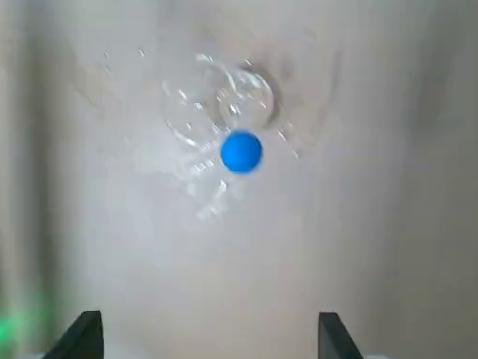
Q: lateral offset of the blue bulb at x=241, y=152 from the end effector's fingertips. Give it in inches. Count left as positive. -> -0.6
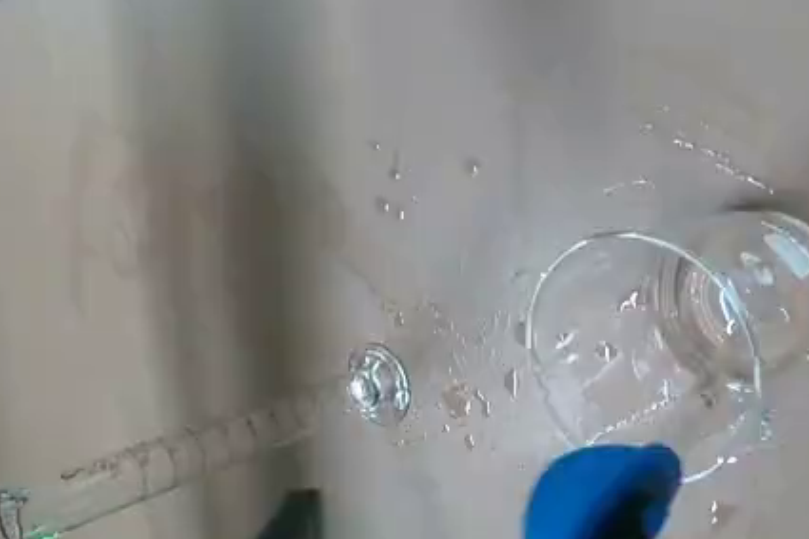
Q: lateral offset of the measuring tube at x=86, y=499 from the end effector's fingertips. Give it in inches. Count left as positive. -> 7.9
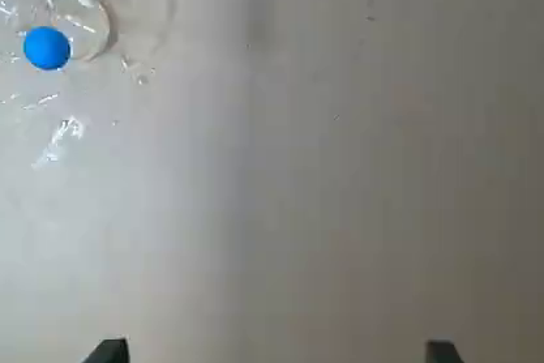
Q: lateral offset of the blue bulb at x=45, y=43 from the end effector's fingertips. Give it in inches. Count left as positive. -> 8.0
